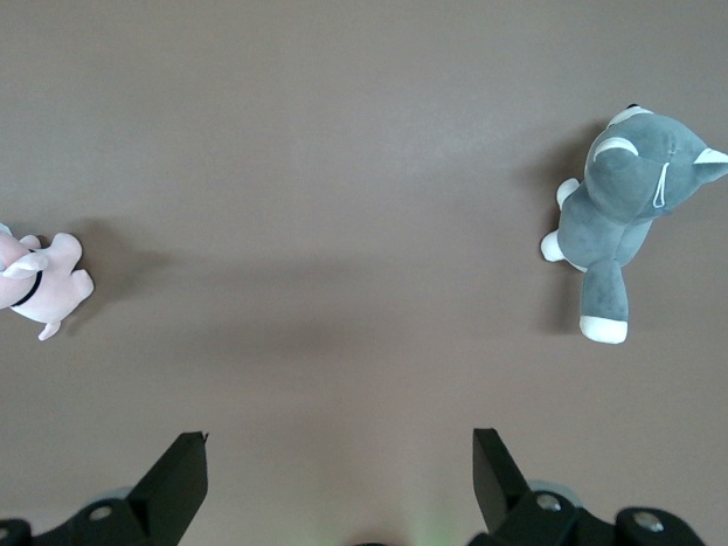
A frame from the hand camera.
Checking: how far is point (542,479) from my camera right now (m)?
0.679
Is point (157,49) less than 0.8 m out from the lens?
yes
